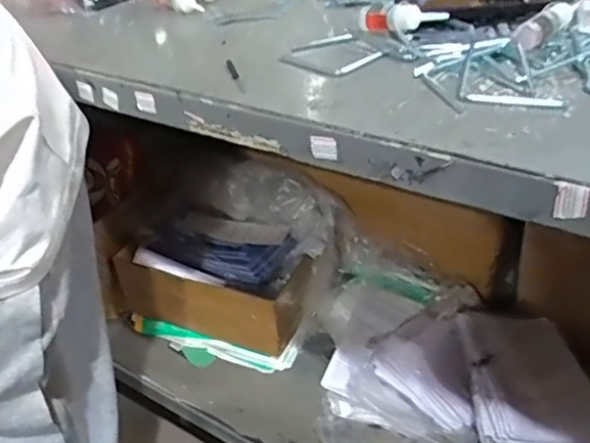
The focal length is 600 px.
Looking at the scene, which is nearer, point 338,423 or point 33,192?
point 33,192

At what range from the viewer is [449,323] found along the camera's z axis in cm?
93.4

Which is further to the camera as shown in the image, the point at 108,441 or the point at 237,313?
the point at 237,313

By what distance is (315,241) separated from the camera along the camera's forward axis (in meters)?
1.076

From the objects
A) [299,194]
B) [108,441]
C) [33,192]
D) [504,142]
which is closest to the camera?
[504,142]

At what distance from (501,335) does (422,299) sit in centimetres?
20.9

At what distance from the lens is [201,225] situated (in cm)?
111.7

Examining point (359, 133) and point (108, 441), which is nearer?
point (359, 133)

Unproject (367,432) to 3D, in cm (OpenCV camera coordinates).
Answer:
(11.2, 32.8, 90.9)

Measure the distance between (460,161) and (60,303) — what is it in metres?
0.460

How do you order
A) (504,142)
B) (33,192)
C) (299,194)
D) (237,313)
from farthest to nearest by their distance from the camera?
1. (299,194)
2. (237,313)
3. (33,192)
4. (504,142)

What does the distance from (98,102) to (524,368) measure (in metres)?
0.691

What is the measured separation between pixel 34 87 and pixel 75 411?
1.487ft

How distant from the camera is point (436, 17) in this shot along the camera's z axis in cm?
65.8

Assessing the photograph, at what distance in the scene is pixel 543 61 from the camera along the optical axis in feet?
2.001

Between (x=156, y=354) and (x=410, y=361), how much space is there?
462 millimetres

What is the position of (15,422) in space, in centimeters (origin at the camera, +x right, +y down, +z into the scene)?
(-34.1, 24.4, 68.3)

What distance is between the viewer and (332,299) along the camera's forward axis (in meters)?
1.113

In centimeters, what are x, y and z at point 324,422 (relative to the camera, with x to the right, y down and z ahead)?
(4.7, 32.0, 92.6)

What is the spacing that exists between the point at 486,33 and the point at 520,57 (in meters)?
0.083

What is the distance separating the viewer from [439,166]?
48.8 cm

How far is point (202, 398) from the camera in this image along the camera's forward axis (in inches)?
38.39

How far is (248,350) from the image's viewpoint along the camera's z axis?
1062mm
